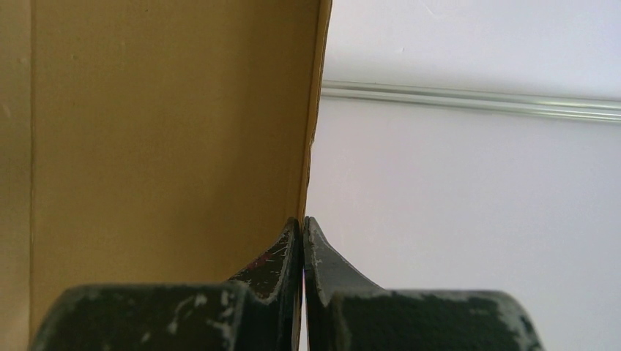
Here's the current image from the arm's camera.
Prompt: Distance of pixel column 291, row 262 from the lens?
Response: approximately 9.0 cm

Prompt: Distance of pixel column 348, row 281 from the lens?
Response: approximately 7.7 cm

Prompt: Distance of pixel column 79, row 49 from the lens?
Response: approximately 18.0 cm

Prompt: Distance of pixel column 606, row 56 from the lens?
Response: approximately 48.7 cm

